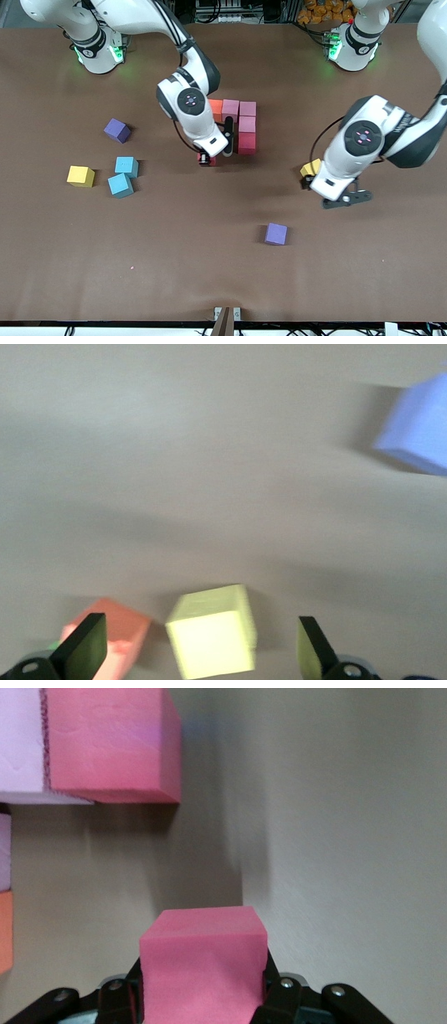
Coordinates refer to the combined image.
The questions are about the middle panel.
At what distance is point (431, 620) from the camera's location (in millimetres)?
322

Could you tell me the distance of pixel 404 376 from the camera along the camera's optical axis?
28.5 centimetres

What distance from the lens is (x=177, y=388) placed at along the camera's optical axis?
0.309 meters

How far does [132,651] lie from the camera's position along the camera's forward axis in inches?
13.35

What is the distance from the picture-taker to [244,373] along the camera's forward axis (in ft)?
0.983

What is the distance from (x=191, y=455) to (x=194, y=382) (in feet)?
0.225

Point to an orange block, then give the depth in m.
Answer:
[114,644], 0.301 m

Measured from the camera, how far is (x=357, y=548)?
1.040ft

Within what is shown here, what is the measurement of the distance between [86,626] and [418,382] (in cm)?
31.8

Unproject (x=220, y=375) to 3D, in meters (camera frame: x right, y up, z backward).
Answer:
(-0.003, 0.128, -0.302)

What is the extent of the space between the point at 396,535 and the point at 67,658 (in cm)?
29.8

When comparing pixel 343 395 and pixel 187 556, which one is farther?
pixel 187 556

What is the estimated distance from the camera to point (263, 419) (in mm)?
305

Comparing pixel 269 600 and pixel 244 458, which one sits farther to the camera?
pixel 269 600

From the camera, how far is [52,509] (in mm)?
347

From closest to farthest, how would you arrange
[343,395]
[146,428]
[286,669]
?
1. [343,395]
2. [146,428]
3. [286,669]

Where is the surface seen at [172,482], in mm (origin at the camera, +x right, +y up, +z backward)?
(-51, 29, -326)

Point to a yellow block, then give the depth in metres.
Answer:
(213, 632), 0.286 metres

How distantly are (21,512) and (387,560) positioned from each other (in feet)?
1.268
